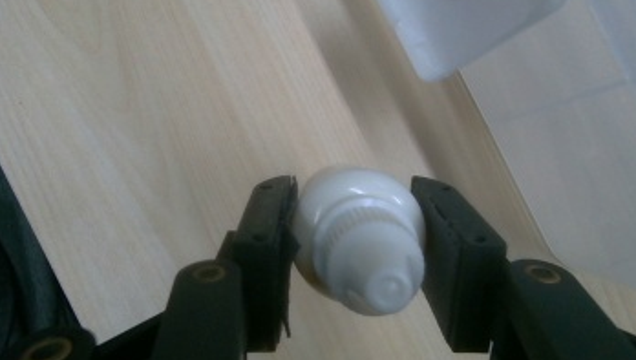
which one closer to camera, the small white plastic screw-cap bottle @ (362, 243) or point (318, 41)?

Should be the small white plastic screw-cap bottle @ (362, 243).

